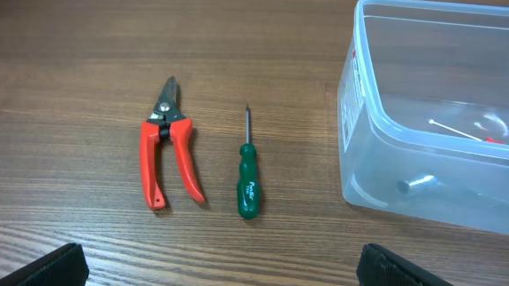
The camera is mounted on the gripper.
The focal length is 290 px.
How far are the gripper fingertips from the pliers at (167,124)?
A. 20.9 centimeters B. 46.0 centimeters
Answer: A
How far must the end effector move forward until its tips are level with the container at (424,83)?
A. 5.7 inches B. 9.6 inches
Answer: B
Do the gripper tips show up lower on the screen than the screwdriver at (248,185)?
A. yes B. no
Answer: A
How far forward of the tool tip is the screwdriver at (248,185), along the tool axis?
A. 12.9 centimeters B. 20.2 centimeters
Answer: A
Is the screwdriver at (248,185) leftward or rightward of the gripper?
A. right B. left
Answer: A
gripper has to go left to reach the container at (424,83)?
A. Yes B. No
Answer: B
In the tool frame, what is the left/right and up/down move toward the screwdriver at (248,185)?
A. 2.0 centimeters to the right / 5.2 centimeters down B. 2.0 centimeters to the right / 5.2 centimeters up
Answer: A
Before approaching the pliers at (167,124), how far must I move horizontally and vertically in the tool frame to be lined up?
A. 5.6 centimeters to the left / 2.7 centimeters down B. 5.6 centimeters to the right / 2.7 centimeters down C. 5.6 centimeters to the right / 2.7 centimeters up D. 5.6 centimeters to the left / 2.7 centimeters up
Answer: A
